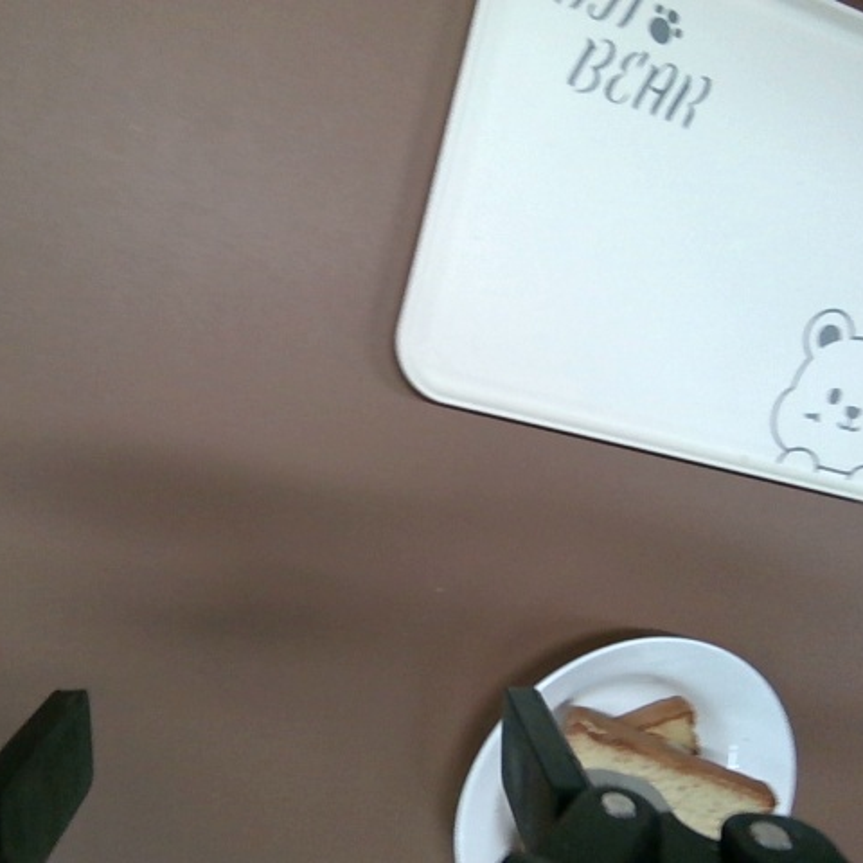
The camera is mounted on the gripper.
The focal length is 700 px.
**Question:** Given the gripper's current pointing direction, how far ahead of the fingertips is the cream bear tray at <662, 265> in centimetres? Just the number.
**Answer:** 24.4

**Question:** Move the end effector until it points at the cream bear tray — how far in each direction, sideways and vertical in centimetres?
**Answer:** right by 19.2; up by 14.1

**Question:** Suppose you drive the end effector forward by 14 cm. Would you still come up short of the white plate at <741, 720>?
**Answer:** Yes

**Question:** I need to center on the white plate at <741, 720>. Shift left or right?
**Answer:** right

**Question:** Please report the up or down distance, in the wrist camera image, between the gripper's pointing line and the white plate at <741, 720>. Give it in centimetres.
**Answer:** down by 13.3

